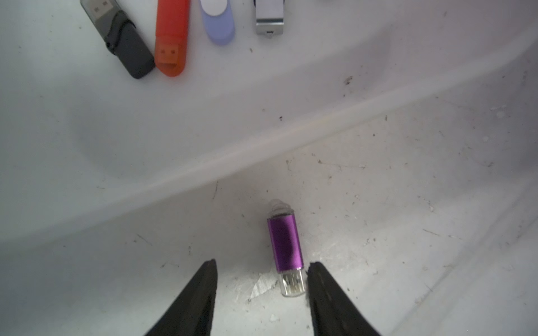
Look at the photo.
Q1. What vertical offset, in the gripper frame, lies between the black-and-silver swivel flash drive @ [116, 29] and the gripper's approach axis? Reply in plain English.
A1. Looking through the wrist camera, the vertical separation between the gripper's forward line and the black-and-silver swivel flash drive @ [116, 29] is 10.5 centimetres up.

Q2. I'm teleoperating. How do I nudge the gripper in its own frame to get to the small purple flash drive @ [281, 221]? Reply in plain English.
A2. In gripper coordinates, the offset from the fingertips to the small purple flash drive @ [281, 221] is 1.0 centimetres to the right, 0.7 centimetres up and 2.7 centimetres forward.

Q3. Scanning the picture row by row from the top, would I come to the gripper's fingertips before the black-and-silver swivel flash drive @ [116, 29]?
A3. No.

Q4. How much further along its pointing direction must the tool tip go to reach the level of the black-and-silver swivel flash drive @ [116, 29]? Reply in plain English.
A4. Along where the gripper points, the separation between its tips and the black-and-silver swivel flash drive @ [116, 29] is 7.3 centimetres.

